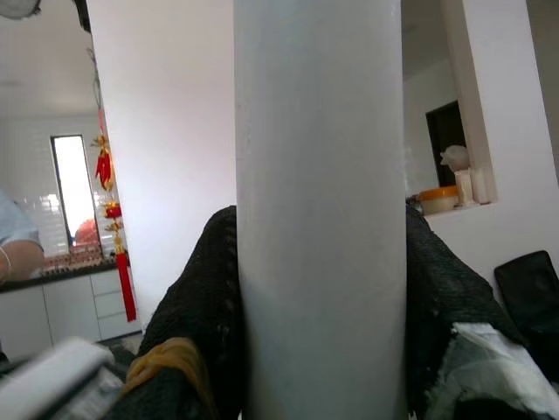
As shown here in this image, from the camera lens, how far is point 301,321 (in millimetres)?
58

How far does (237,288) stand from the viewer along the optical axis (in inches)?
2.53

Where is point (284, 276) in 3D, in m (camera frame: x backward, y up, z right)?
(-0.058, -0.011, 0.001)

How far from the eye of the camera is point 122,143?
0.950 m

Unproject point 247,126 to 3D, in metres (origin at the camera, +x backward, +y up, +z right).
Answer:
(-0.062, 0.014, -0.006)

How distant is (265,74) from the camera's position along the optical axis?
59 millimetres

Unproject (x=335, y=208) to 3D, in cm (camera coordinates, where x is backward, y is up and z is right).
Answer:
(-5.6, 0.0, 0.9)

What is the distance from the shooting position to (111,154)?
94.9cm

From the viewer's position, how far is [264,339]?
0.200 feet

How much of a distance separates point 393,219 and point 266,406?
0.128ft

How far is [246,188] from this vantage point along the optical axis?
0.063 meters

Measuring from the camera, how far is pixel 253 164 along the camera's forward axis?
61mm

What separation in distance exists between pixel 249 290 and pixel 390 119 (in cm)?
3.8

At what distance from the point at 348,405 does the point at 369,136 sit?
0.045 meters

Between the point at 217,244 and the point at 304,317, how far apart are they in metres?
0.023

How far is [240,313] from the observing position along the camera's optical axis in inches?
2.51
